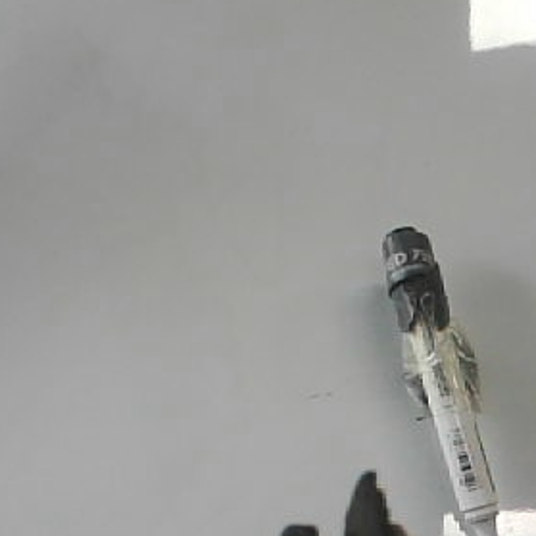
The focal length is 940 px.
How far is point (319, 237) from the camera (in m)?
0.395
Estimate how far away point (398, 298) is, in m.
0.361
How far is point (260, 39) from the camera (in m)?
0.418
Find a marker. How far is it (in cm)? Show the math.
Pixel: (442, 369)
Edge pixels: (412, 227), (473, 532)
Span in pixels = sqrt((473 - 412)^2 + (532 - 227)^2) = 311 px
Physical span: about 11.8 cm
Distance = focal length * physical span / span in pixels = 940 * 11.8 / 311 = 35.7 cm
